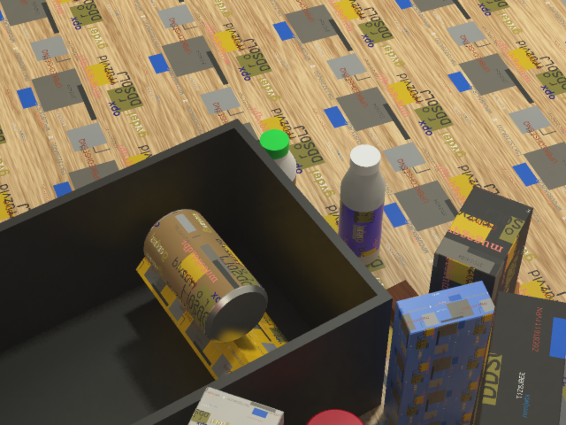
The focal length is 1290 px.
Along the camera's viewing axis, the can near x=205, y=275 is 114.4 cm out.
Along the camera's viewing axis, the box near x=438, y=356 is 112.2 cm out.
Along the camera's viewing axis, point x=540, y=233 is 138.5 cm out.
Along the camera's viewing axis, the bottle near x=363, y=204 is 128.0 cm out.
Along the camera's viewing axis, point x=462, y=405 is 119.9 cm out.
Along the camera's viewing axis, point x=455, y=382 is 116.4 cm out.
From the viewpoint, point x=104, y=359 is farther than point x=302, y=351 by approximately 18.5 cm.
